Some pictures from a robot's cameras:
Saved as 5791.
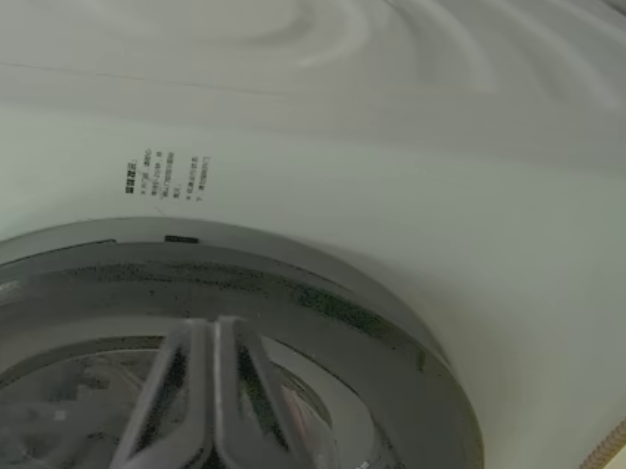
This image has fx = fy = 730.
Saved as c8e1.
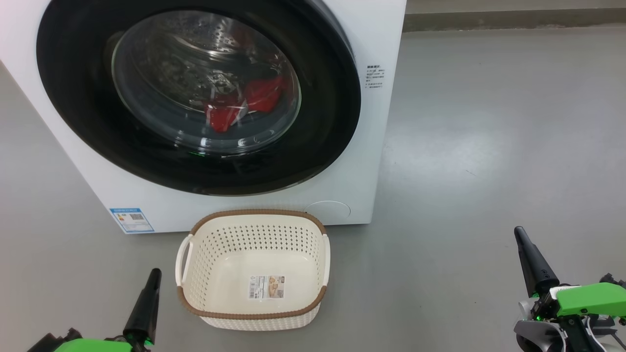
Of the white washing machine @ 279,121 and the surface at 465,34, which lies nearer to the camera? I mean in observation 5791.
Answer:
The white washing machine @ 279,121.
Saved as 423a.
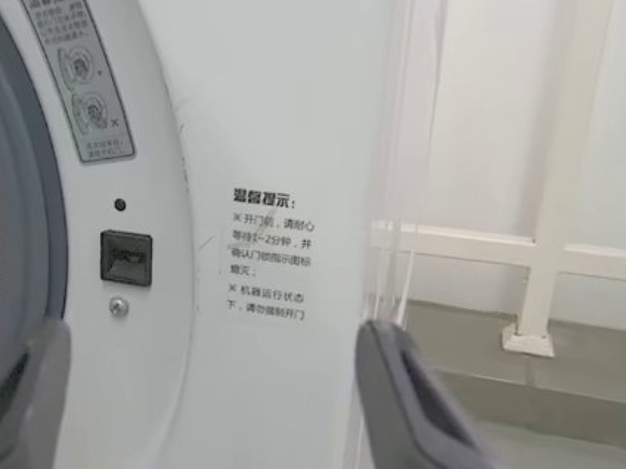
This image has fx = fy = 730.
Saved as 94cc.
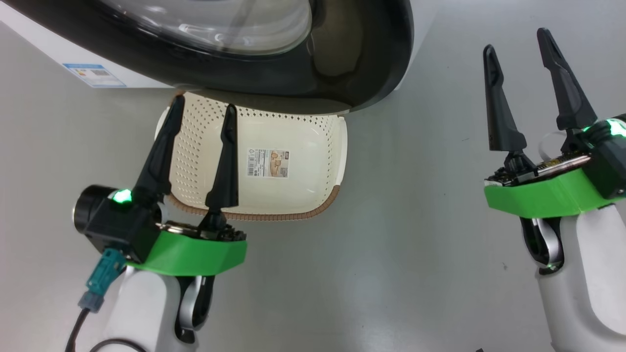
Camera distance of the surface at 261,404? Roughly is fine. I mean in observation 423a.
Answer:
27 cm.
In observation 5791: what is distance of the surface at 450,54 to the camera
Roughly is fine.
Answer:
57 cm.
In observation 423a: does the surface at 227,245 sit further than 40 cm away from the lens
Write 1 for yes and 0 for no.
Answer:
0
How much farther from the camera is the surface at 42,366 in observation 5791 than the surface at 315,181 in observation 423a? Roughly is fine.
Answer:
21 cm.
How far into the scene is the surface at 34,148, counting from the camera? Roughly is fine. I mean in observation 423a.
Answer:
28 cm.
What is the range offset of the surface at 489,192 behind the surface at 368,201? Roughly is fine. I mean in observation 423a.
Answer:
85 cm.
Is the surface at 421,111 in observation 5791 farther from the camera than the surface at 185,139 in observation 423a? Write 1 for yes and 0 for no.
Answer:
1
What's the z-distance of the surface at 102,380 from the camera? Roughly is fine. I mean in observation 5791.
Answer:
50 cm.
